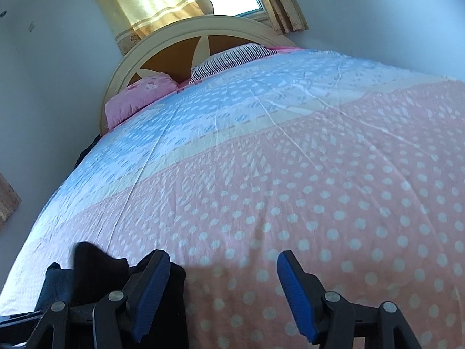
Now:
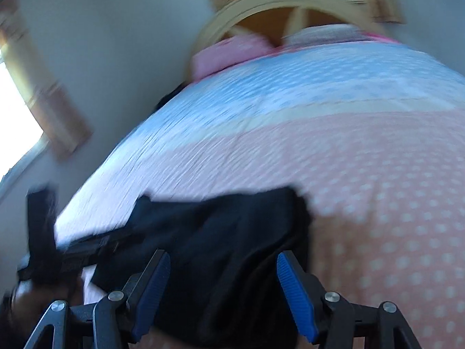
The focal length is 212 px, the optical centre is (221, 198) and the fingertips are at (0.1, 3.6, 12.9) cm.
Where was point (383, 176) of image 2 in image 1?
[272, 200]
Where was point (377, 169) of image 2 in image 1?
[265, 194]
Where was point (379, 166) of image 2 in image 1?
[268, 190]
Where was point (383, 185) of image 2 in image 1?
[272, 211]
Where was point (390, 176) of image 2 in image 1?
[281, 198]
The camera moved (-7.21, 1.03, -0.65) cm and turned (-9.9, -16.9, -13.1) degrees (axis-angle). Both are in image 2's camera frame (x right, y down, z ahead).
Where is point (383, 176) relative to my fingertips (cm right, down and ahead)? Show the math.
In image 1: (272, 200)
Lens distortion: too large to triangulate
Estimated depth ≈ 19.0 cm
Right of the camera ≈ 18.6 cm
Down from the camera ≈ -2.5 cm
From the fingertips = (right, down, depth) - fingertips = (18.6, -2.5, 19.0) - (0.1, 3.6, 12.9) = (18.5, -6.1, 6.1) cm
Would the fingertips close on that exact spot? no
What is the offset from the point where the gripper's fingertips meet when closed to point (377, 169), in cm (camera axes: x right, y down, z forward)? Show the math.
In image 1: (265, 194)
Lens distortion: too large to triangulate
Estimated depth ≈ 20.2 cm
Right of the camera ≈ 18.6 cm
Down from the camera ≈ -3.4 cm
From the fingertips = (right, down, depth) - fingertips = (18.6, -3.4, 20.2) - (0.1, 3.6, 12.9) = (18.5, -7.0, 7.3) cm
Would the fingertips close on that exact spot? no
